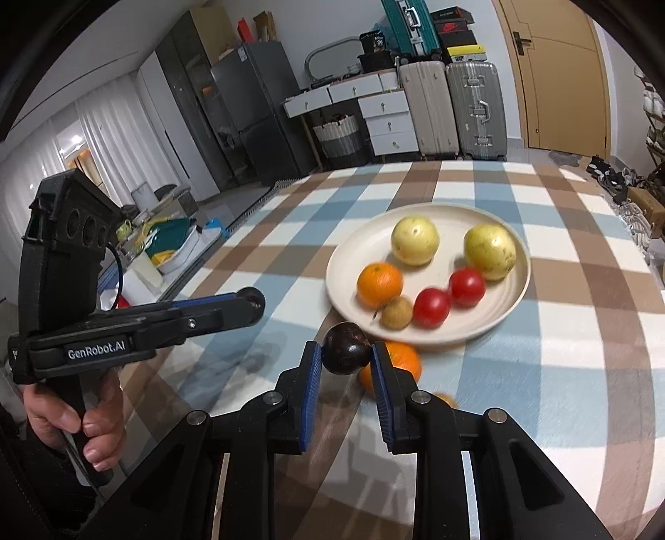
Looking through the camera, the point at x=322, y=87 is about 152.6 cm away.
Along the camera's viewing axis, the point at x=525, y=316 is 17.7 cm out.
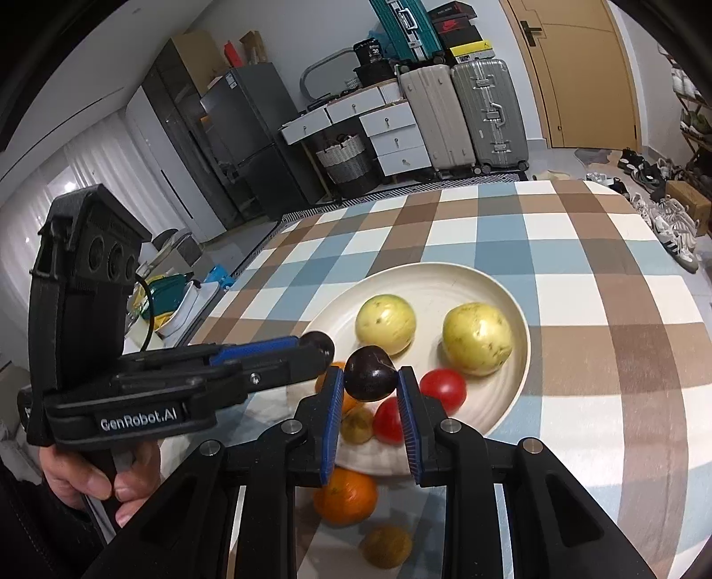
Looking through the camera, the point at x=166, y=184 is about 266.9 cm away.
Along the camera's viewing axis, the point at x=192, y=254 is 167.4 cm out.
